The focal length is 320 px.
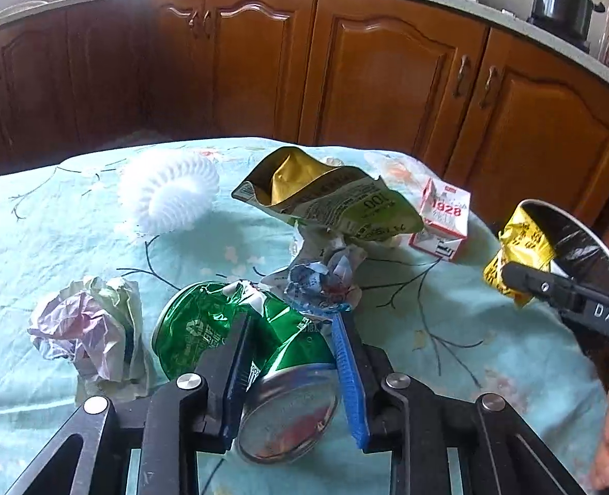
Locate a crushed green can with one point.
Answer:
(258, 352)

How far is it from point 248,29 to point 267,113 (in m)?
0.262

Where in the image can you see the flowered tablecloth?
(5, 249)

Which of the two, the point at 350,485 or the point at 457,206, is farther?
the point at 457,206

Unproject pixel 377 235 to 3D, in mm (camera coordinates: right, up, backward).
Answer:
(49, 8, -216)

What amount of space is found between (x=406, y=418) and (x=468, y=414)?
2.0cm

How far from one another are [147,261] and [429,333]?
0.213m

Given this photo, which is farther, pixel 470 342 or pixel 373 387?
pixel 470 342

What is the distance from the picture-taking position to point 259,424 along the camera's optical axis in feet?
0.333

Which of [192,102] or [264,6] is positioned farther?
[192,102]

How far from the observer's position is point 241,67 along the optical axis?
0.842 m

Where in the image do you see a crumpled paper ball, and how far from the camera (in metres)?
(93, 336), 0.121 metres

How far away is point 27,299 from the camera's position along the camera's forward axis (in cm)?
17.9

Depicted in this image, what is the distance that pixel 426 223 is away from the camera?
10.28 inches

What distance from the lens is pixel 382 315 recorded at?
0.706 ft

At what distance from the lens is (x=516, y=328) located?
21.4 cm

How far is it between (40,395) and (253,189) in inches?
7.41

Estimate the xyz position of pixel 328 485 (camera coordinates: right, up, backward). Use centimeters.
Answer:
(1.3, -11.8, -13.0)

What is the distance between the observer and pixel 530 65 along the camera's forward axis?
48.9cm

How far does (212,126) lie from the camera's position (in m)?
1.020
